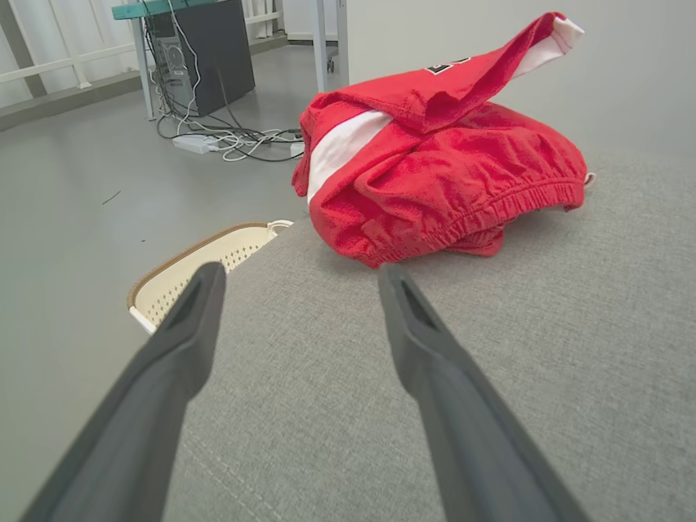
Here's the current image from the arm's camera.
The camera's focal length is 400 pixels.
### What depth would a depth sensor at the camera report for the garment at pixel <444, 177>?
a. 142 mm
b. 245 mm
b. 245 mm

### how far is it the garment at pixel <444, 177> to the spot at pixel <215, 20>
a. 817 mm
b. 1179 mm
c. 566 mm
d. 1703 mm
d. 1703 mm

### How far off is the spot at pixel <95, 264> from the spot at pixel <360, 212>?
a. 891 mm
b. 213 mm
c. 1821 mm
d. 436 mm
a. 891 mm

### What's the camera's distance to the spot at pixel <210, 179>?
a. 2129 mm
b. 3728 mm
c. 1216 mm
c. 1216 mm

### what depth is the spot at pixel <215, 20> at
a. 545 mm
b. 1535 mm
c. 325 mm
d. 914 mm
b. 1535 mm

